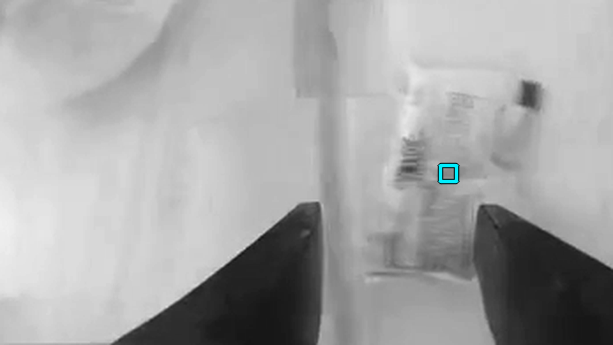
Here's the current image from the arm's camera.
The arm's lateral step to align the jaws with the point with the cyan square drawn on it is 0.011 m right.
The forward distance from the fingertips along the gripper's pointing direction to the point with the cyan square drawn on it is 0.015 m.
